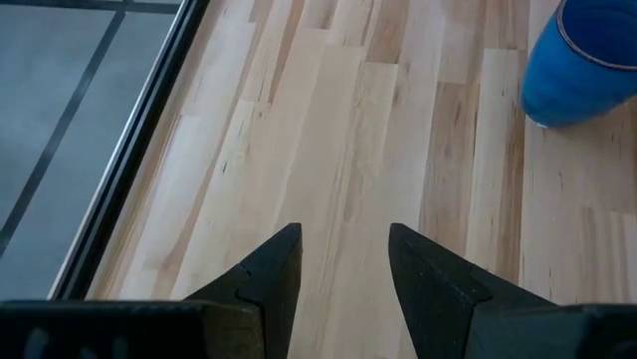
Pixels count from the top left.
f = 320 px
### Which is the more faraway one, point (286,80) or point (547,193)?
Point (286,80).

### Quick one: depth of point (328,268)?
Depth: 302 millimetres.

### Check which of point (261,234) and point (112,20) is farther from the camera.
It's point (112,20).

